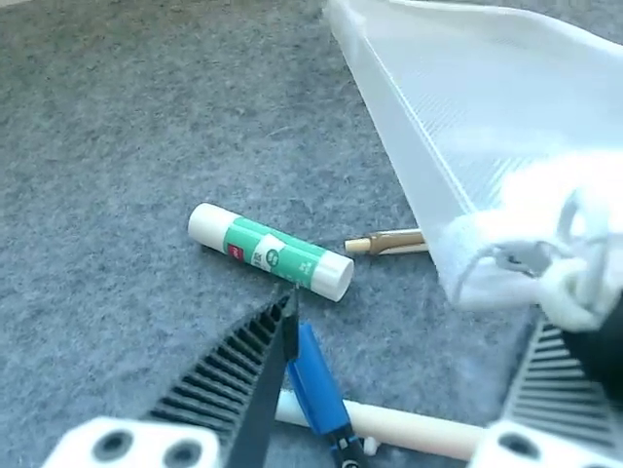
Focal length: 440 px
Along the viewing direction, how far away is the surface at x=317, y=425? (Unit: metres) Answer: The surface at x=317, y=425 is at a depth of 0.160 m.
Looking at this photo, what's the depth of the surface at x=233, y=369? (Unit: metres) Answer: Along the camera's viewing axis, the surface at x=233, y=369 is 0.094 m out.
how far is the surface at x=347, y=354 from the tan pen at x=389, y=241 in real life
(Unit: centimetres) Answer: The distance of the tan pen at x=389, y=241 from the surface at x=347, y=354 is about 5.5 cm.
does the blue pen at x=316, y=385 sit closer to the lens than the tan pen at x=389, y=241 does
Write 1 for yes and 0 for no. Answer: 1
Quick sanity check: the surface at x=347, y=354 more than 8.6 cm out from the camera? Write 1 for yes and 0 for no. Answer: 1
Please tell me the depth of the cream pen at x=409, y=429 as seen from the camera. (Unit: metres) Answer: The cream pen at x=409, y=429 is at a depth of 0.163 m.
